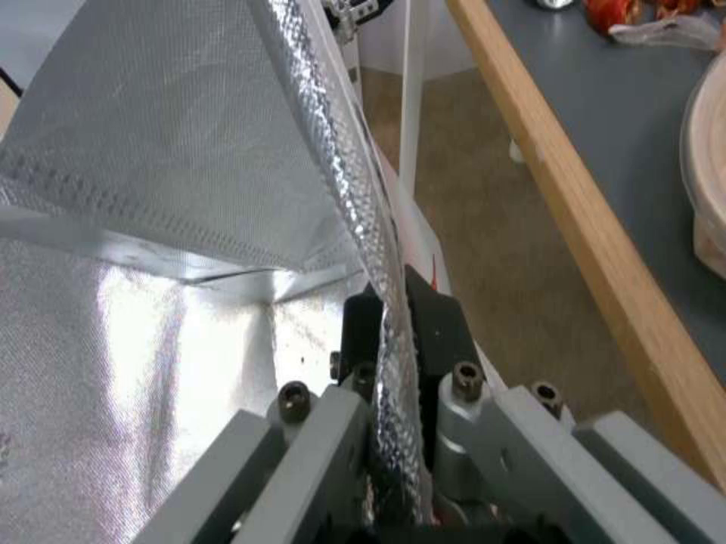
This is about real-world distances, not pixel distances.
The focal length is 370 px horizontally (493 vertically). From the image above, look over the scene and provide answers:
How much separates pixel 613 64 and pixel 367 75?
133.4 centimetres

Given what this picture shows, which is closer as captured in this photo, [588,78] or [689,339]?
[689,339]

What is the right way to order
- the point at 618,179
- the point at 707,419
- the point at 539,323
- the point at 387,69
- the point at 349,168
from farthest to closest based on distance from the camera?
1. the point at 387,69
2. the point at 539,323
3. the point at 618,179
4. the point at 707,419
5. the point at 349,168

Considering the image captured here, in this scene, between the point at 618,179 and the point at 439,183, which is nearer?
the point at 618,179

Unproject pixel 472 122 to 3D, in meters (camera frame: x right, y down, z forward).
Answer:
(0.414, -0.428, 1.379)

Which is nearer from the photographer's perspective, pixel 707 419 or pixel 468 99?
pixel 707 419

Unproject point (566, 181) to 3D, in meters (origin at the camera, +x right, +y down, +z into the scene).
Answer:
(0.165, -0.056, 0.293)

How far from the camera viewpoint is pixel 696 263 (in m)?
0.247

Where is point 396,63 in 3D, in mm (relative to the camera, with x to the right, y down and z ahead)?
(142, -661, 1532)

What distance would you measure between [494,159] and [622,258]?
1113 millimetres

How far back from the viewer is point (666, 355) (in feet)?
0.726

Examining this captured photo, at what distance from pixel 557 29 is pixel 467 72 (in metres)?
1.220

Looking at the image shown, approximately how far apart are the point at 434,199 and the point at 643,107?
93.0 cm

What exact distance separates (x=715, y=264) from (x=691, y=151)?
0.053 meters

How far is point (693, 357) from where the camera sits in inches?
8.65

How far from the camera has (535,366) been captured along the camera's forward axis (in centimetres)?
96.3

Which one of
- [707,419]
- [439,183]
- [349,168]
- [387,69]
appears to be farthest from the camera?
[387,69]

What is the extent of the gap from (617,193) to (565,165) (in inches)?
1.62

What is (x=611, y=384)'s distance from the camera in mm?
922

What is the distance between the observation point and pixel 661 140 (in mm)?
302

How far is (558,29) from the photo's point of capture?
1.262 ft

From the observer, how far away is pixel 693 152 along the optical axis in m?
0.212

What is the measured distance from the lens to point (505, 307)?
1047mm
